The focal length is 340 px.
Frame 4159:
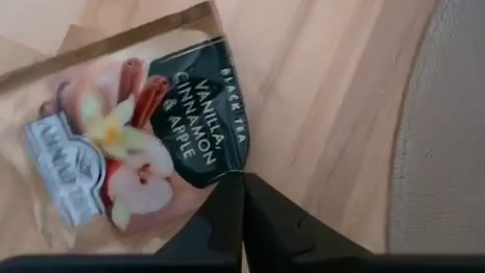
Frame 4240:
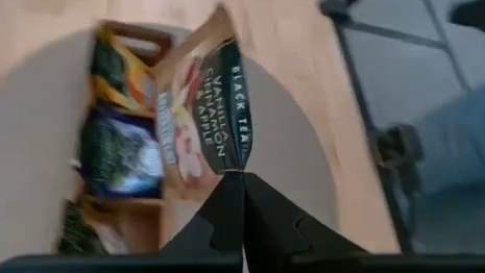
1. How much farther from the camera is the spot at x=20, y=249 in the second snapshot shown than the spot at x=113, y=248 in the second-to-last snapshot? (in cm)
15.3 centimetres
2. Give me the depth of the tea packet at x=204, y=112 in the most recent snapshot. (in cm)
About 11.8 centimetres
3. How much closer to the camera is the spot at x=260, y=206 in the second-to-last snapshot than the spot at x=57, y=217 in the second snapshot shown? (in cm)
19.3 centimetres
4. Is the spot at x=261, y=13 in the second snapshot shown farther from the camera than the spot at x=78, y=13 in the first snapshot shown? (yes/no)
Yes
